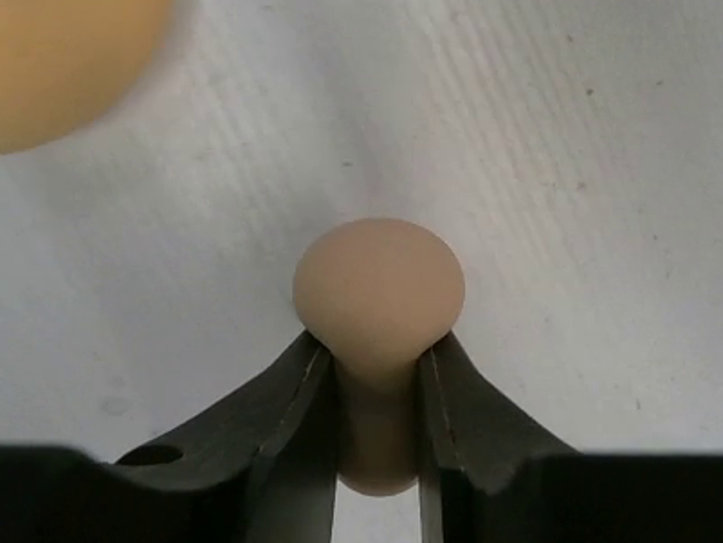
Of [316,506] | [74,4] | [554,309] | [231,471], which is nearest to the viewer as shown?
[231,471]

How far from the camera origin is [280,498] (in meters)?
0.073

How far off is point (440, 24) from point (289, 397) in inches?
3.89

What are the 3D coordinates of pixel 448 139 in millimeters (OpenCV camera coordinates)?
(21, -31, 166)

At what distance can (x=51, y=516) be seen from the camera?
34mm

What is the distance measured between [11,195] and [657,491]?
0.171m

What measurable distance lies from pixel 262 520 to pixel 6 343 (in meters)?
0.143

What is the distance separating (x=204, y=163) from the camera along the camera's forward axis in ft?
0.551

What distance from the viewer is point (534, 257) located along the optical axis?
0.176 metres

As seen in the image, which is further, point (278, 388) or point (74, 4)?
point (74, 4)

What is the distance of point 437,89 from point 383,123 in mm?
15

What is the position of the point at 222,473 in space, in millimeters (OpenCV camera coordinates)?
(-13, 19, 67)

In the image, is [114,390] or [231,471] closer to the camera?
[231,471]

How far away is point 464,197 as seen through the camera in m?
0.171

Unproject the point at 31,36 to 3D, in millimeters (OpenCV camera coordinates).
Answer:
(-60, -43, 131)

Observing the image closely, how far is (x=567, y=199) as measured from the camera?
171 mm

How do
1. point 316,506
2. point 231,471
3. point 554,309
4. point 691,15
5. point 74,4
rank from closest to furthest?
point 231,471, point 316,506, point 74,4, point 691,15, point 554,309

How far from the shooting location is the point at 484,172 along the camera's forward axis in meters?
0.169

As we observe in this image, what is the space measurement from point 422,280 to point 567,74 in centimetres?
6.9

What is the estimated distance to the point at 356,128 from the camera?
0.165 metres

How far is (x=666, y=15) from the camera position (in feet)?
0.510

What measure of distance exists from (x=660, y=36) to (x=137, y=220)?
0.429 ft
